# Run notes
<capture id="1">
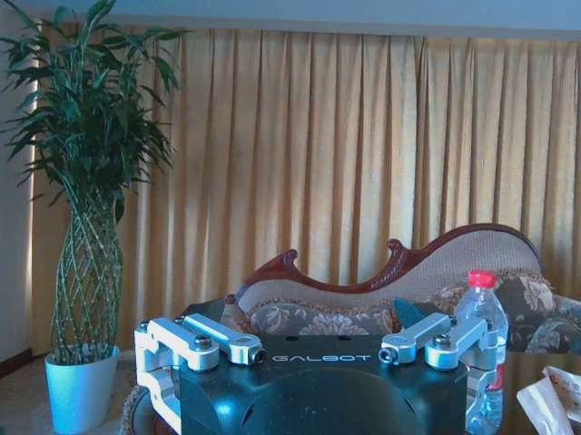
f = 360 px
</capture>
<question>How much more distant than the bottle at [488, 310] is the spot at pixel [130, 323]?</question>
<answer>196 centimeters</answer>
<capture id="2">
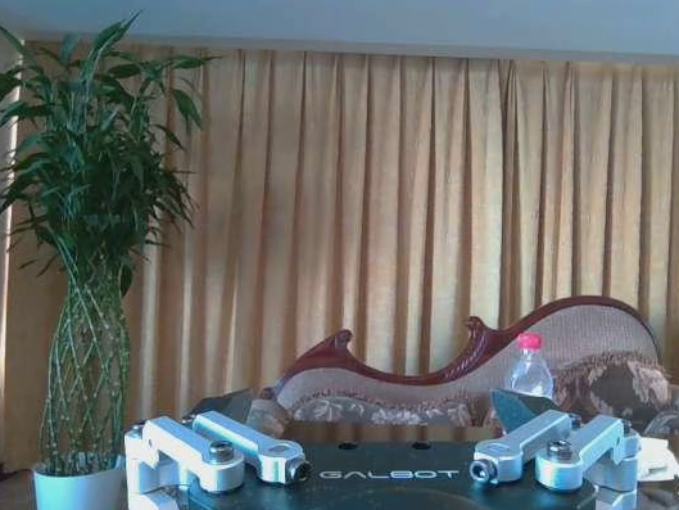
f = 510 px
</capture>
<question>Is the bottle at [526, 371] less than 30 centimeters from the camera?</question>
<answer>no</answer>
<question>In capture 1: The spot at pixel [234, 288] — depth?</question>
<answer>249 centimeters</answer>
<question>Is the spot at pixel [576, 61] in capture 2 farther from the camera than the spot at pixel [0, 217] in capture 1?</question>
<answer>yes</answer>
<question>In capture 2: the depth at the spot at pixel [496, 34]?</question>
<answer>242 centimeters</answer>
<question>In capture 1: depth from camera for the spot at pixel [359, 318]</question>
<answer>170 centimeters</answer>
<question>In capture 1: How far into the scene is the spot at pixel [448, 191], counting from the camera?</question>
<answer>251 centimeters</answer>
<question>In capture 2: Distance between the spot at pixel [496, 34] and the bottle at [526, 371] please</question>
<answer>217 centimeters</answer>
